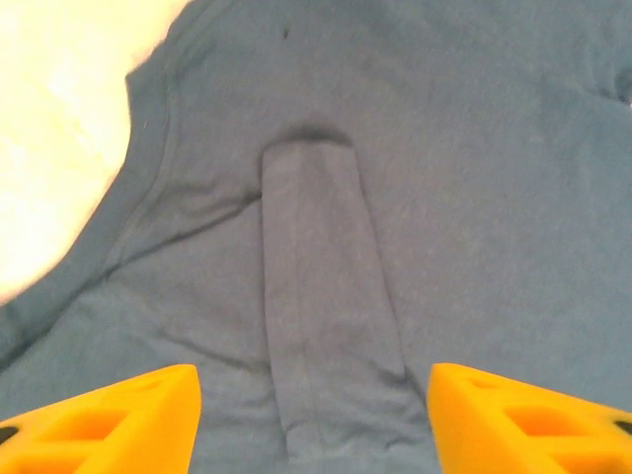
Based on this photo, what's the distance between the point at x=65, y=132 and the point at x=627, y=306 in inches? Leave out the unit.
14.3
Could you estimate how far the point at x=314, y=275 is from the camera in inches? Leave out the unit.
8.9
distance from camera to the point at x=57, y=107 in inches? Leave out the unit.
7.7
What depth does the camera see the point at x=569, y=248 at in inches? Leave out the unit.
9.9
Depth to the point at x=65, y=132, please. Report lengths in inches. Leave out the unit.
7.8
